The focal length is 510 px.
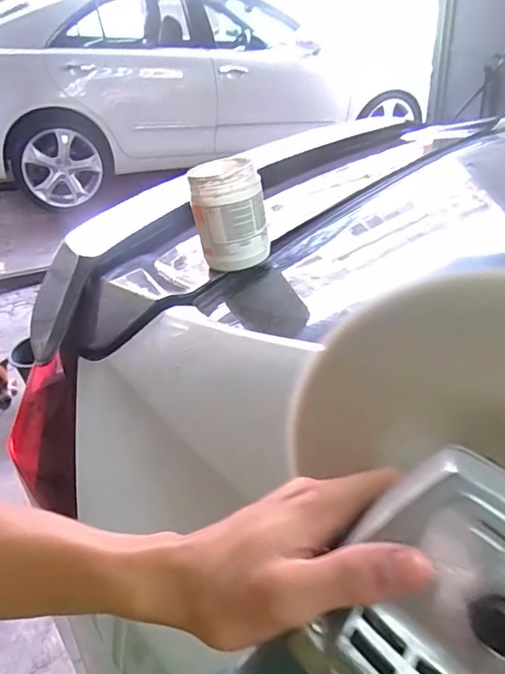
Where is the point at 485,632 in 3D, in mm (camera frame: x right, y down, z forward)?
(89, 113, 195)

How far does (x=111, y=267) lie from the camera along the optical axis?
800mm

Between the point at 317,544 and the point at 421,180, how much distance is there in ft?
3.206

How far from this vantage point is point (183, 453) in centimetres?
57.4

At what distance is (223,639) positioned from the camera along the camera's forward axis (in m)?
0.220

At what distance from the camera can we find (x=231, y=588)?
22.0 centimetres

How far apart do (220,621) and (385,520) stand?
0.274 ft

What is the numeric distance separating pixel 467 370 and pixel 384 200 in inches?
33.41

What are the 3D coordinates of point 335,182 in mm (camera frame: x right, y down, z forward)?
(249, -462, 1530)

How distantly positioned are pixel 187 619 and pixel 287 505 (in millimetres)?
67

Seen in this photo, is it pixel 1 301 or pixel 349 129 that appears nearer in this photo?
pixel 349 129

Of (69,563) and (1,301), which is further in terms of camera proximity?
(1,301)

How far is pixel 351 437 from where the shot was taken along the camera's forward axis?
0.311 meters

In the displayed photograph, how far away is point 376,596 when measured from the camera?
0.200 metres

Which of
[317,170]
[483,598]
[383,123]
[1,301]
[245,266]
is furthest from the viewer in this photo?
[1,301]

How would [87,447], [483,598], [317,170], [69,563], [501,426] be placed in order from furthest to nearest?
[317,170] > [87,447] > [501,426] > [69,563] > [483,598]

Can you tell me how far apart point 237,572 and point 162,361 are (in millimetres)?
385

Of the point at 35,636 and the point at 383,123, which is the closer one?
the point at 35,636

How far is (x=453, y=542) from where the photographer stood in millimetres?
204

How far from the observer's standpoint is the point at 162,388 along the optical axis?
0.590 metres

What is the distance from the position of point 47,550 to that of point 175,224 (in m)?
0.711

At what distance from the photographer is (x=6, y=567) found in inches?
11.04

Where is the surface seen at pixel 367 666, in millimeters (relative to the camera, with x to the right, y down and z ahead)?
(44, 128, 196)
